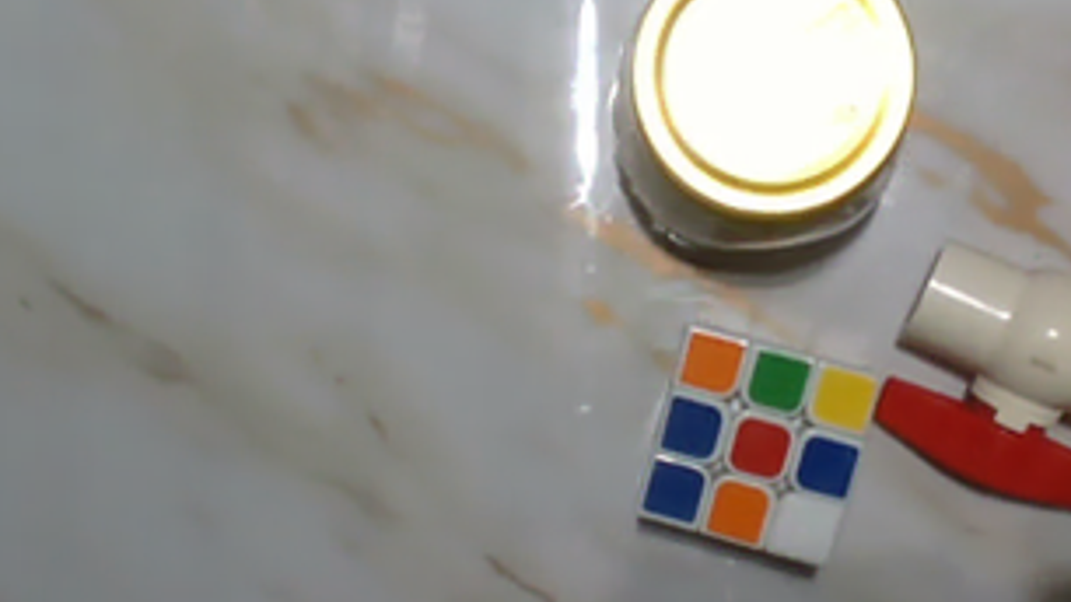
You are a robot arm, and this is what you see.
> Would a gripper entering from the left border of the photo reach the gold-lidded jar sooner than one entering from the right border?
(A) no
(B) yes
(A) no
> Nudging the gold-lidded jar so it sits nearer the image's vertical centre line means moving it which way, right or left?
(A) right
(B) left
(B) left
